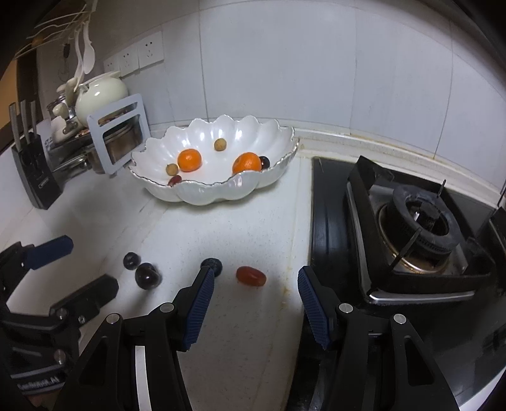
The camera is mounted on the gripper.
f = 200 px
Input: Would a person facing the camera need to reach to their left to get the dark cherry located at (147, 275)?
Output: No.
Input: If your gaze crosses the photo side to side and lands on the dark cherry located at (147, 275) earlier than the red cherry tomato located at (251, 276), which edge is it heading toward, right or left?
Output: Right.
